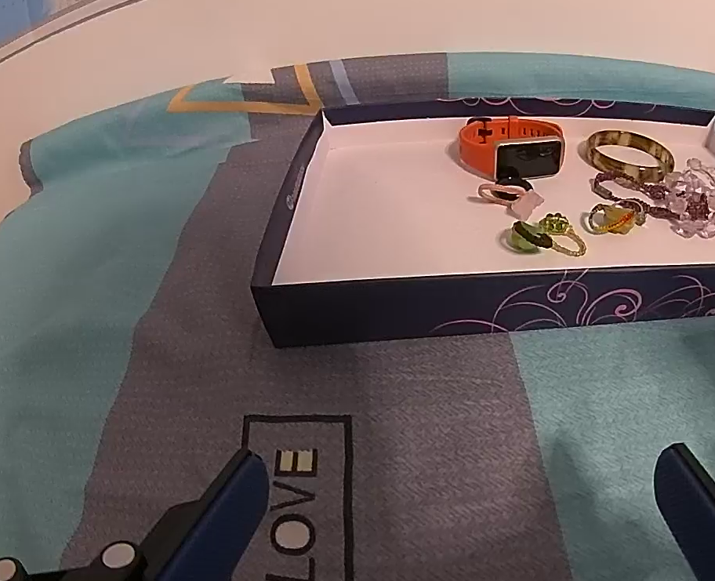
point 183,227 further than 10 cm from cam
Yes

point 517,274 further than 9 cm from cam
Yes

point 420,426 further than 20 cm from cam
No

point 318,144 further than 60 cm from cam
No

